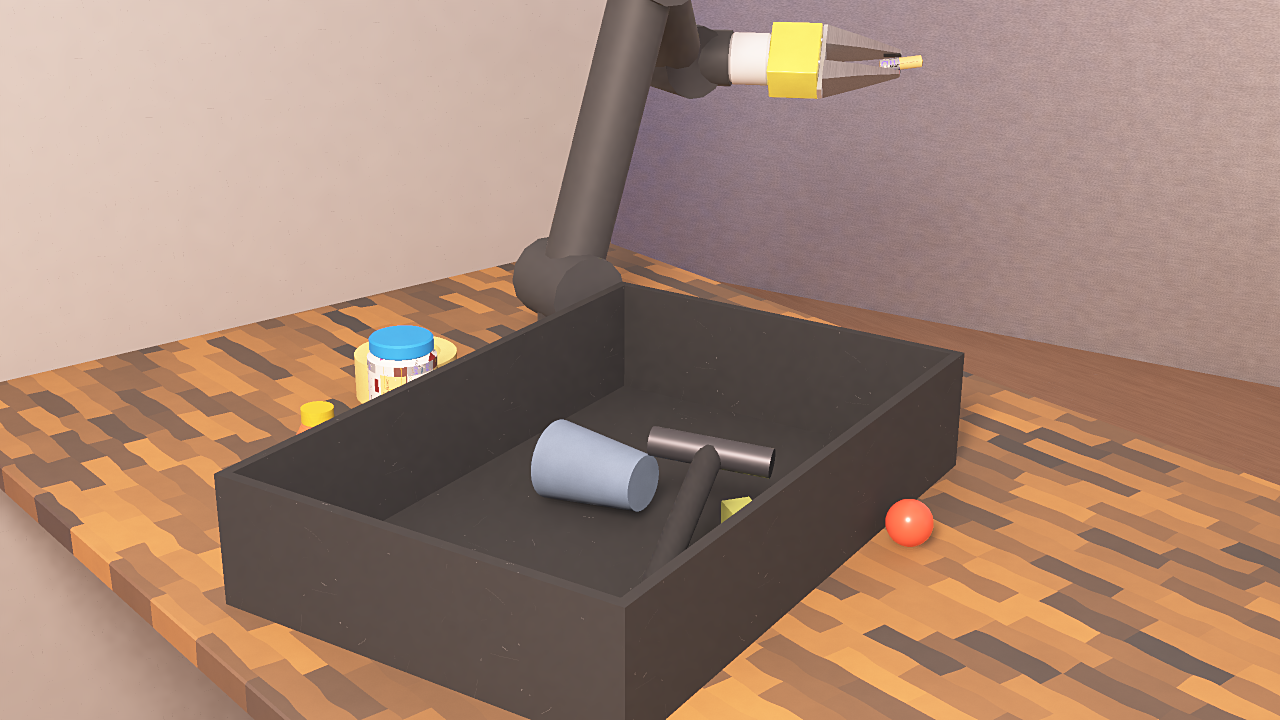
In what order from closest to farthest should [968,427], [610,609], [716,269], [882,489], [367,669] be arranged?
[610,609] → [367,669] → [882,489] → [968,427] → [716,269]

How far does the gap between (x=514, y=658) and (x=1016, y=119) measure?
2782 millimetres

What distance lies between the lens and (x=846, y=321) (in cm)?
400.1

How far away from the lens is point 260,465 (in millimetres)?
1389

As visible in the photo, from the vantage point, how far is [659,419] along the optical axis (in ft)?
5.805

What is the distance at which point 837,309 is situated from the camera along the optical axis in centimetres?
408.3

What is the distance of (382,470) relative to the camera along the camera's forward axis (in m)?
1.527

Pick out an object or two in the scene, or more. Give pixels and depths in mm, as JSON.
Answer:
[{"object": "cup", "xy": [592, 469], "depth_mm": 1525}]

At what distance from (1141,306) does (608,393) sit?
221.6 cm

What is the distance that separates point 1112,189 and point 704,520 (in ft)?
7.876

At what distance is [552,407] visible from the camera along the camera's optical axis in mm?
1745

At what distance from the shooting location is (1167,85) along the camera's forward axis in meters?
3.546

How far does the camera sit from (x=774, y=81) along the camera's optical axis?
2.020 metres

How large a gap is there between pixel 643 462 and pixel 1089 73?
242.0 cm

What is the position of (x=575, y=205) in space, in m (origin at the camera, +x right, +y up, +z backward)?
(-0.070, 0.167, -1.813)

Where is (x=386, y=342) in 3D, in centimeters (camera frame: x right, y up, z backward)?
(-24.3, 1.7, -160.4)

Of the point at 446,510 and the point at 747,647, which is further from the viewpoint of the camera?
the point at 446,510

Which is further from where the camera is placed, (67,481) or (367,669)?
(67,481)
